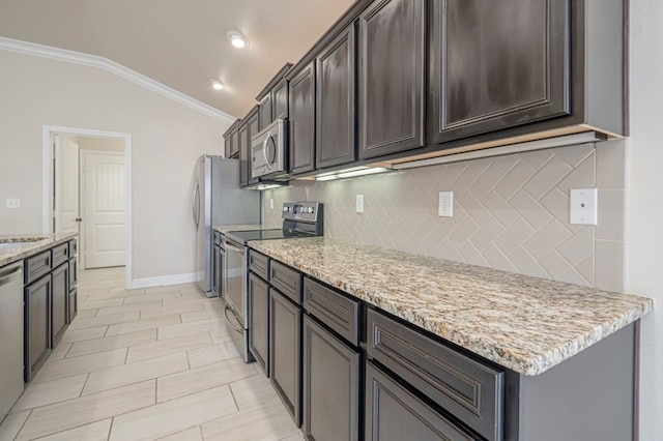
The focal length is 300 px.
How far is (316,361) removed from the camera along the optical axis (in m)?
1.29

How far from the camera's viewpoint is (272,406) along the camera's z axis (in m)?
1.77

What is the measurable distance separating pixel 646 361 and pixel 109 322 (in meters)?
3.80

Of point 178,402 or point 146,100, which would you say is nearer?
point 178,402

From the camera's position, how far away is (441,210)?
1.45 meters

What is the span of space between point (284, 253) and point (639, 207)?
140 centimetres

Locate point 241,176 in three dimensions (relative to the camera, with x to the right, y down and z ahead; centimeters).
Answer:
(-114, -56, 386)

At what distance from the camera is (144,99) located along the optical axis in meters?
4.14

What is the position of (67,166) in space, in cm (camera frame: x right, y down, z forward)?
(-404, -83, 463)

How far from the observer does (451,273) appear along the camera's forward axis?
117cm

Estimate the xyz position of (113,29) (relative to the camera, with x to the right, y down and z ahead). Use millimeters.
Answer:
(-2213, -1940, 3068)

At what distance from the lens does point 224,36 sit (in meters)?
2.68

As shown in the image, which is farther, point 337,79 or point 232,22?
point 232,22

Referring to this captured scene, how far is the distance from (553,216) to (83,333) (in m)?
3.59

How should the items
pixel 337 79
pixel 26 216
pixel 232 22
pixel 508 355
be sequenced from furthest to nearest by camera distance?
1. pixel 26 216
2. pixel 232 22
3. pixel 337 79
4. pixel 508 355

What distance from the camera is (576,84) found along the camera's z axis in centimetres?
74

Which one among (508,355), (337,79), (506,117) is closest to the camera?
(508,355)

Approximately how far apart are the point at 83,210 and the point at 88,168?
2.49 feet

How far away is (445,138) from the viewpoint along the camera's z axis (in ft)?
3.50

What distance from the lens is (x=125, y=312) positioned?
3271 millimetres

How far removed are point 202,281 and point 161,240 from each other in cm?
101

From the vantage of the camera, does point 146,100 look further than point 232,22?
Yes

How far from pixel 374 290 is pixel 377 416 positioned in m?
0.39
